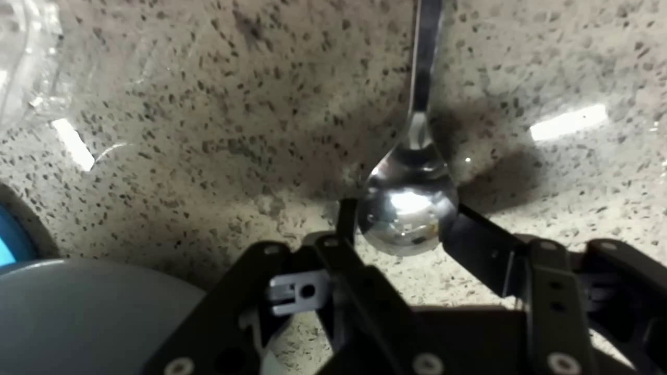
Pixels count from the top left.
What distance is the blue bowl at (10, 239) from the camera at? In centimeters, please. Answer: approx. 18.0cm
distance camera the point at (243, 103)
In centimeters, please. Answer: approx. 15.0cm
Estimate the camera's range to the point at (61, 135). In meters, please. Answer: approx. 0.164m
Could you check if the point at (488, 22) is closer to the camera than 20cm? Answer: yes
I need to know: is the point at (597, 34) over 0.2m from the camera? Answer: no
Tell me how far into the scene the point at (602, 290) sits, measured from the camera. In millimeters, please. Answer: approx. 107mm
